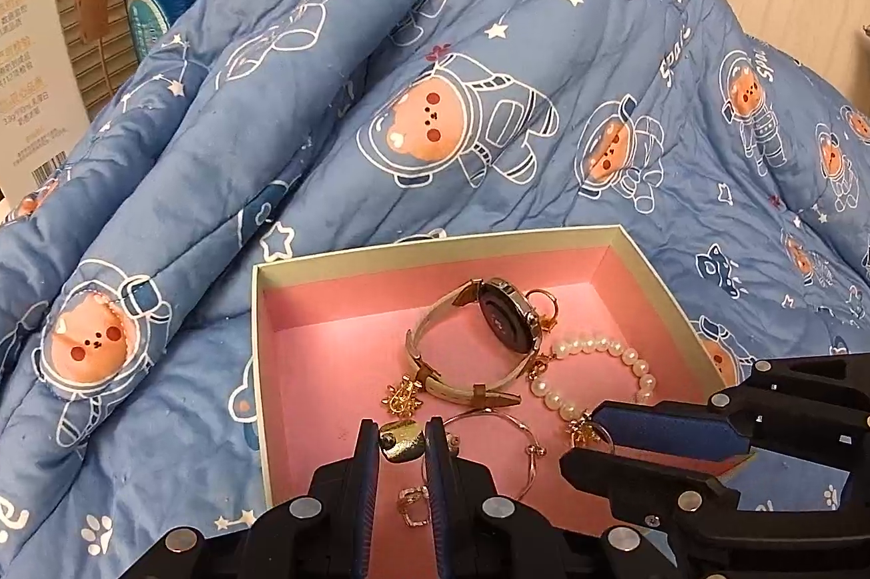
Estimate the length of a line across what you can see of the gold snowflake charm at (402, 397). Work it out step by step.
Real size ≈ 1.9 cm
Opposite edges: (391, 414), (415, 380)
Apparent size = √((415 − 391)² + (414 − 380)²) = 42 px
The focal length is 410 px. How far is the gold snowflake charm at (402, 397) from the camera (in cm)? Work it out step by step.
Distance from the camera = focal length × real size / apparent size = 410 × 1.9 / 42 = 18.5 cm
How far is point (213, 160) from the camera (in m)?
0.161
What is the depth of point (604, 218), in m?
0.259
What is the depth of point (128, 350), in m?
0.155
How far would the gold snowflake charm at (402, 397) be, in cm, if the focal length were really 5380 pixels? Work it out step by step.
Distance from the camera = focal length × real size / apparent size = 5380 × 1.9 / 42 = 243.4 cm
